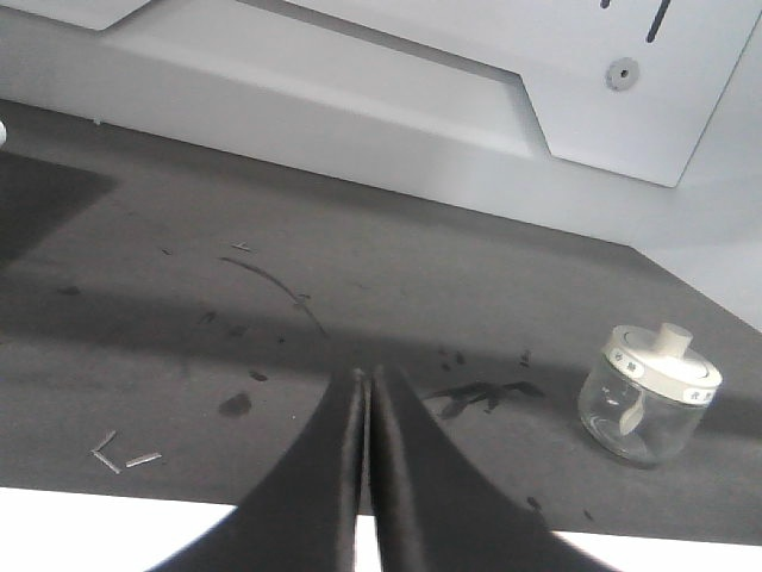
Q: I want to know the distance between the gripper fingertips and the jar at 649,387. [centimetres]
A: 36.7 centimetres
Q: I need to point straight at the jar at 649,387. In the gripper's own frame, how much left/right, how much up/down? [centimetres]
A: right: 20.3 centimetres; down: 16.8 centimetres
